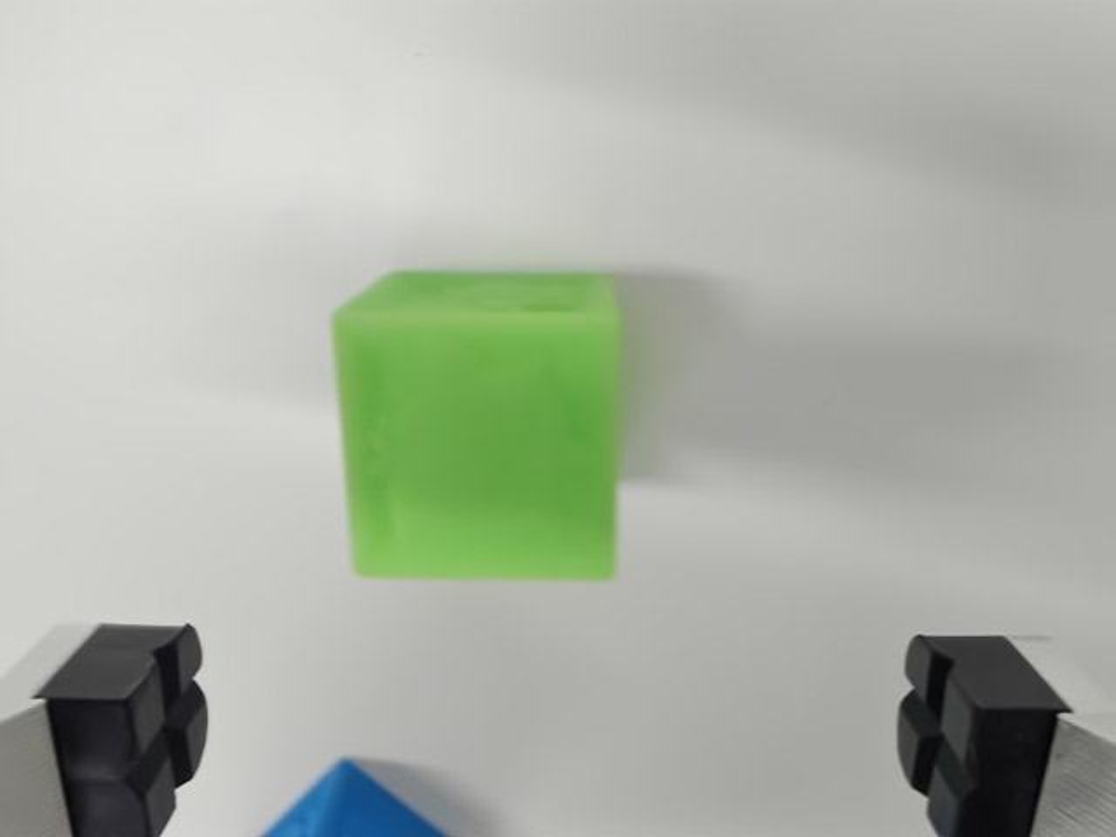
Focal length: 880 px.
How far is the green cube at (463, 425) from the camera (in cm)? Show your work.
Actual size ≈ 5.2 cm
Edge pixels: (342, 425), (616, 425)
Apparent size = 616 − 342 = 274 px
Distance from the camera = focal length × actual size ÷ apparent size = 880 × 5.2 ÷ 274 = 16.7 cm
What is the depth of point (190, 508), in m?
0.229
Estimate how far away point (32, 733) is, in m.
0.087
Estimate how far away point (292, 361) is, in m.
0.218
